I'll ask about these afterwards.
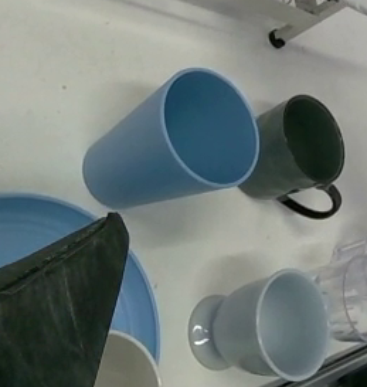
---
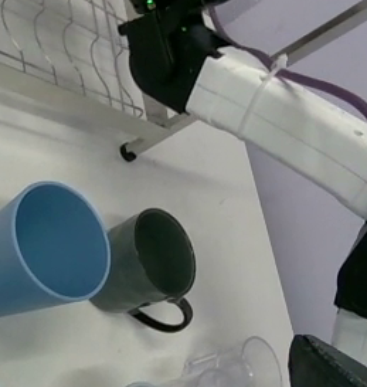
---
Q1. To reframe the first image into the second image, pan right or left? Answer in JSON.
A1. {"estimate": "right"}

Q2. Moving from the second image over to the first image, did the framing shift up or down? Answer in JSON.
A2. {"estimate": "down"}

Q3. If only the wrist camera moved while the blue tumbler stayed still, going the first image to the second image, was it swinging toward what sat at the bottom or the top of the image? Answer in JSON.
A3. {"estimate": "the top"}

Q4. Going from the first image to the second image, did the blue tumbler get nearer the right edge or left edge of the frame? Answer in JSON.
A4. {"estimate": "left edge"}

